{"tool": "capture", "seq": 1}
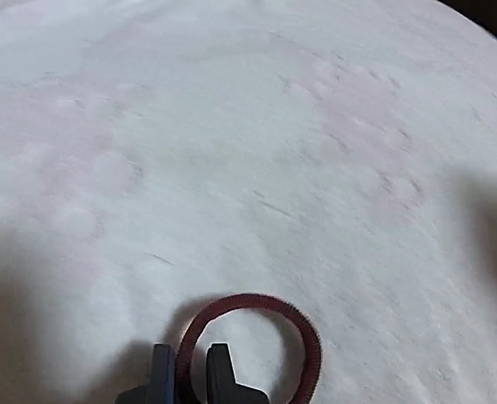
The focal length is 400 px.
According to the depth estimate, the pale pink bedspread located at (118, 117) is 185 millimeters from the camera.
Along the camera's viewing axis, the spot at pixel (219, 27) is 276 millimeters out.
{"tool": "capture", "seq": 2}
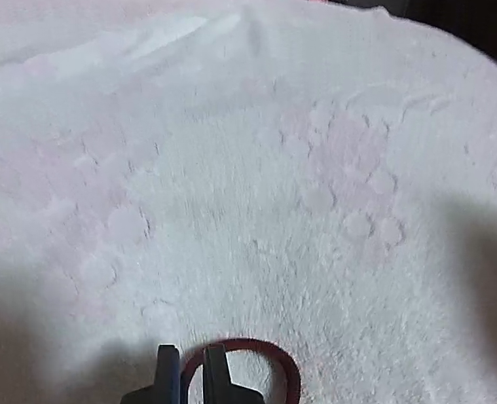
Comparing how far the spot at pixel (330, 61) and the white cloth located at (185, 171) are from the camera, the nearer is the white cloth located at (185, 171).
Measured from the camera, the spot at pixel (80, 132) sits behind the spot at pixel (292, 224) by 33 millimeters.
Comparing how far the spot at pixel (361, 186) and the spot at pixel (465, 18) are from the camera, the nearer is the spot at pixel (361, 186).
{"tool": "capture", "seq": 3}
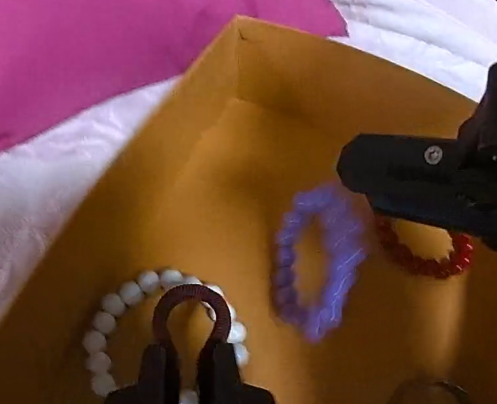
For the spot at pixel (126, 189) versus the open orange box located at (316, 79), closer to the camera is the spot at pixel (126, 189).
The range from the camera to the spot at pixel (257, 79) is 242 millimeters.
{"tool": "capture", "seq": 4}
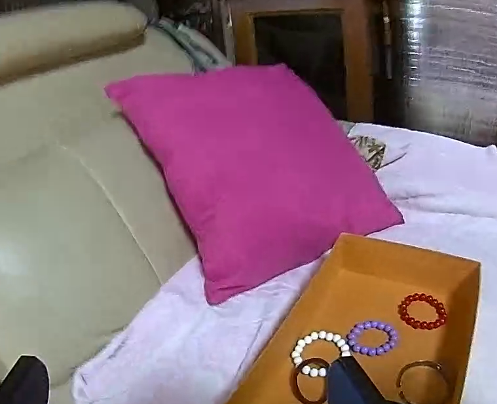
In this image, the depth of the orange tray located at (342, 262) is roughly 560 millimeters.
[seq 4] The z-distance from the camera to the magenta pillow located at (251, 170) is 570 millimeters.
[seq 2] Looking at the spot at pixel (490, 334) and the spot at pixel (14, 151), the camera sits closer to the spot at pixel (490, 334).
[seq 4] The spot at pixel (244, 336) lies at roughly 475 millimeters from the camera.
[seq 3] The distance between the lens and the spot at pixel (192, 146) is 215 millimeters.
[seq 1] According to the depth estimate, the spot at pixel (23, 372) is 100 millimeters from the camera.
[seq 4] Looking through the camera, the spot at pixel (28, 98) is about 575 millimeters away.
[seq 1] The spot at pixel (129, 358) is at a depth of 113 millimeters.
